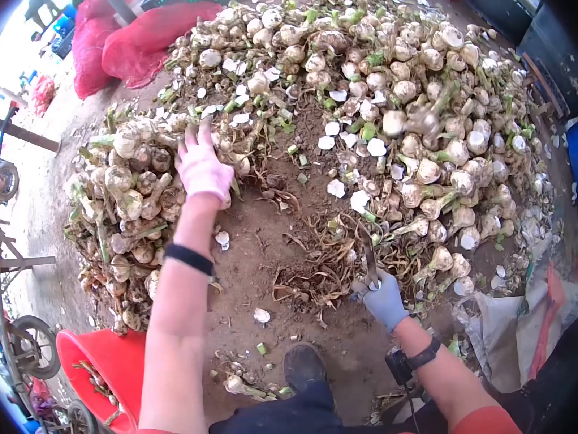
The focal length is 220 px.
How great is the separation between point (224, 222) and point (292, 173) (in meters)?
0.187

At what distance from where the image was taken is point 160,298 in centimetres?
22.2

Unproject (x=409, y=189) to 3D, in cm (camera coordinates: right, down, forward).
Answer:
(24.1, -5.5, 39.6)

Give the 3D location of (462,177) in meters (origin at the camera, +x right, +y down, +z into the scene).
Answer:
(0.332, -0.073, 0.321)

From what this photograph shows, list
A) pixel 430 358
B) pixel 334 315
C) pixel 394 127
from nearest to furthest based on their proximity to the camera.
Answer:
pixel 430 358
pixel 394 127
pixel 334 315

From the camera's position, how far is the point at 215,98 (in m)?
0.538

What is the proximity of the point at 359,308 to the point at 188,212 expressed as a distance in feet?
1.281

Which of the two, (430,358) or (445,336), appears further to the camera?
(445,336)

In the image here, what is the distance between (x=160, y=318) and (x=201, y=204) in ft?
0.532

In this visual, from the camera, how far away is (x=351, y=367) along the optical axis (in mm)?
423

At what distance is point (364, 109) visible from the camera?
1.475ft

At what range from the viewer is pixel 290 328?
452mm

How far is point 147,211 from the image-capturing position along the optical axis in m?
0.373

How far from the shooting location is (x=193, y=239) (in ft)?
0.907

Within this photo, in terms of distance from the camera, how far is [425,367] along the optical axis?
246 millimetres

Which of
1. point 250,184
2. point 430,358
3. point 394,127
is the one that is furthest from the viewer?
point 250,184

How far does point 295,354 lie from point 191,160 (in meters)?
0.431

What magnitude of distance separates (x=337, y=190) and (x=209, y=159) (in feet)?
0.890

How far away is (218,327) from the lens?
468mm

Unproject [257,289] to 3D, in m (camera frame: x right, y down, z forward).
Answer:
(-0.069, 0.161, 0.468)

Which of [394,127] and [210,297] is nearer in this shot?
[394,127]

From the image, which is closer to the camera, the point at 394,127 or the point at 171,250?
the point at 171,250

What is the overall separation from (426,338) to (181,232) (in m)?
0.418
